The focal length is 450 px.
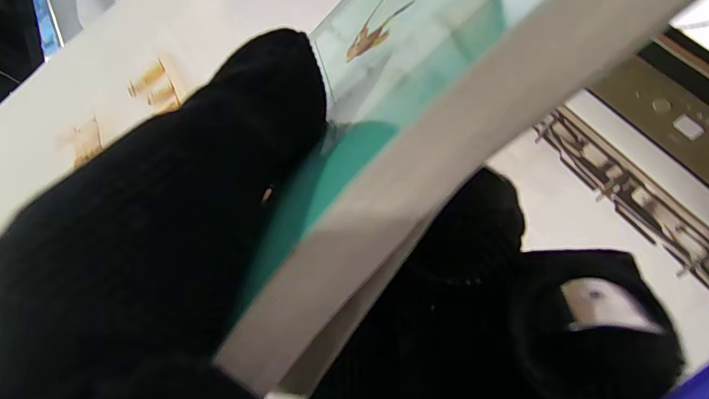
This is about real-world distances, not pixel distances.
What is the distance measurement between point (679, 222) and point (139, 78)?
998 millimetres

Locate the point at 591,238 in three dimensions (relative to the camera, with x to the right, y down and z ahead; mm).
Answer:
(274, 45, 505)

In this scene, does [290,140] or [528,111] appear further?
[290,140]

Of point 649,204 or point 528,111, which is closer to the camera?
point 528,111

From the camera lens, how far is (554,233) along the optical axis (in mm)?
523

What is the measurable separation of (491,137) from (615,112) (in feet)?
1.882

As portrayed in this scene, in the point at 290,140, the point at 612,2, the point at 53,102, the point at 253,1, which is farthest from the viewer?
the point at 53,102

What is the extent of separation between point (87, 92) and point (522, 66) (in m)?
1.174

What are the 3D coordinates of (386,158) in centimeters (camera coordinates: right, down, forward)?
(0.5, -0.6, 6.4)

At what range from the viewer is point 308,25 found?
2.703 feet

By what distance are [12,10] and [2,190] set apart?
14.860ft

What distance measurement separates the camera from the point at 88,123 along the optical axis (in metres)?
0.991

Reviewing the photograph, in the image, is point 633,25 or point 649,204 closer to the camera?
point 633,25

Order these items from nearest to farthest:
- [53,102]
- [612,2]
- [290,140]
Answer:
[612,2] < [290,140] < [53,102]

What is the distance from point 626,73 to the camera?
550 millimetres

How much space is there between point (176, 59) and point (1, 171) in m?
0.494

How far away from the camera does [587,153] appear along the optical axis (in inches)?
21.13

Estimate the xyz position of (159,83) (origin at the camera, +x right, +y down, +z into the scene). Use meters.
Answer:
(-0.401, -0.240, 0.941)

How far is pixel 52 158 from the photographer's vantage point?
996 mm

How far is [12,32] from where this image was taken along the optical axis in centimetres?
434.1

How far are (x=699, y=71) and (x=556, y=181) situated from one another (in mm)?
212

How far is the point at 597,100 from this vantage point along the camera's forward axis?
1.814 feet

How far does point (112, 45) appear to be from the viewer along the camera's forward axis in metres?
1.046
